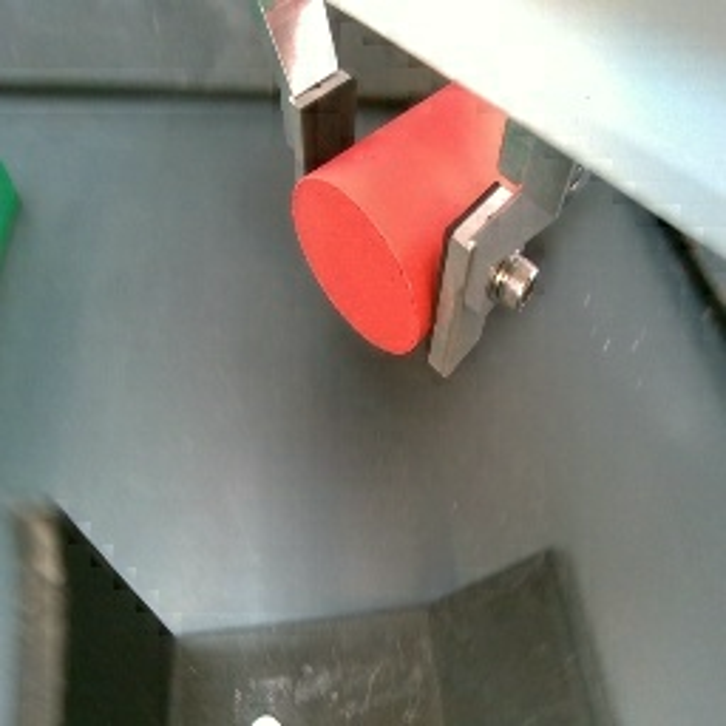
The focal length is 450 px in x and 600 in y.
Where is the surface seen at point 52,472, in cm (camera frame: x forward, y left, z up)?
(14.4, 9.9, -2.6)

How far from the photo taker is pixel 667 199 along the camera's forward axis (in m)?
0.062

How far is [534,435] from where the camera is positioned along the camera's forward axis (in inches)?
6.47

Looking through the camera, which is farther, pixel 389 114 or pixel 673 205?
pixel 389 114

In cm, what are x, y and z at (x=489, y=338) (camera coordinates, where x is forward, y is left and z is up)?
(18.4, -5.6, 0.8)

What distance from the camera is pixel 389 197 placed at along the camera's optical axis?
126mm

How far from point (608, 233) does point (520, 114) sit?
7.06 inches

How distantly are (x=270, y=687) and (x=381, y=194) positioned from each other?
0.105 metres

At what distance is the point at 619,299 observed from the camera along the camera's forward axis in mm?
200

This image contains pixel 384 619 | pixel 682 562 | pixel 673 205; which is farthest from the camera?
pixel 682 562

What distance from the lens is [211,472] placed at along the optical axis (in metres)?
0.149

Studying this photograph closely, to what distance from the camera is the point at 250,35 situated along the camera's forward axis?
0.777 ft

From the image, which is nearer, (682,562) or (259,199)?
(682,562)

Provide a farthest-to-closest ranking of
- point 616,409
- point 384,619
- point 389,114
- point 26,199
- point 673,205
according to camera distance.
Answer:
point 389,114 > point 26,199 > point 616,409 > point 384,619 > point 673,205

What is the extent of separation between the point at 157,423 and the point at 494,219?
12.1 centimetres

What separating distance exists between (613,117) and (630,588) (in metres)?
0.124

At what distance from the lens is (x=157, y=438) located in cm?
15.3

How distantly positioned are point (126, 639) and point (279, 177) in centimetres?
17.4

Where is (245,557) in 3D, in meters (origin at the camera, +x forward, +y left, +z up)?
(0.137, 0.034, -0.044)

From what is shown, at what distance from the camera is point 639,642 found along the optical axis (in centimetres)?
13.4

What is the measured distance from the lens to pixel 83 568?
0.235 feet

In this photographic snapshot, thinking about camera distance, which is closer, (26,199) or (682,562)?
(682,562)

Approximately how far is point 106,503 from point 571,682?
5.35 inches
